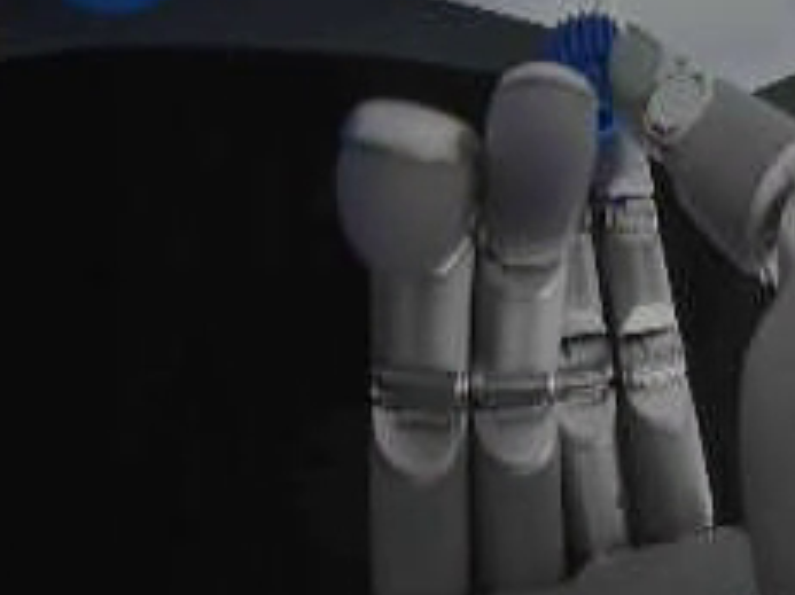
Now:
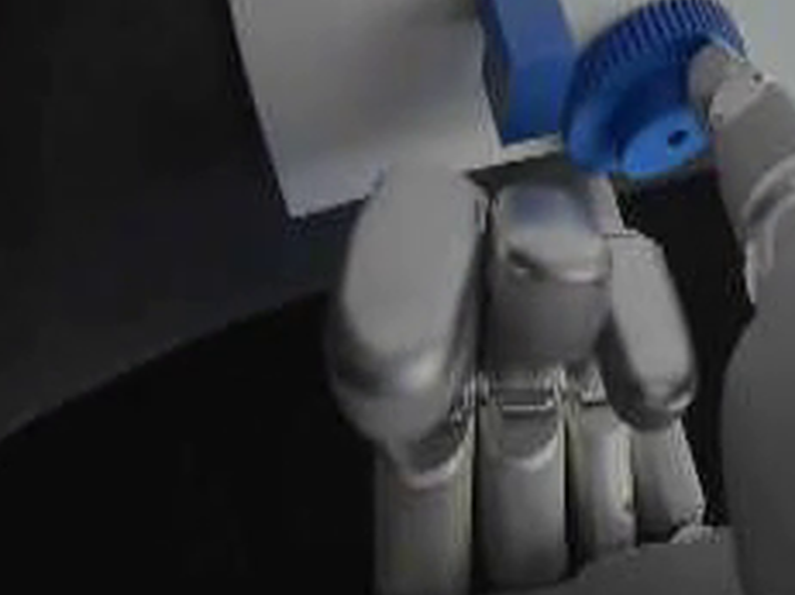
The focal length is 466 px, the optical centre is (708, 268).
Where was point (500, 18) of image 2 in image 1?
moved
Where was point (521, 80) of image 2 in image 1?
moved
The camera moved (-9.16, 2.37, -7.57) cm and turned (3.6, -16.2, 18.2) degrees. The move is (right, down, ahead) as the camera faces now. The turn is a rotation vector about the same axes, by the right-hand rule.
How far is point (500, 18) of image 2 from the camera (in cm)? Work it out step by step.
Match in image 1: it moved, so can't triangulate
Estimated depth ≈ 7.1 cm
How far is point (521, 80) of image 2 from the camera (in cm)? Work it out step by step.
Match in image 1: it moved, so can't triangulate
Estimated depth ≈ 7.3 cm
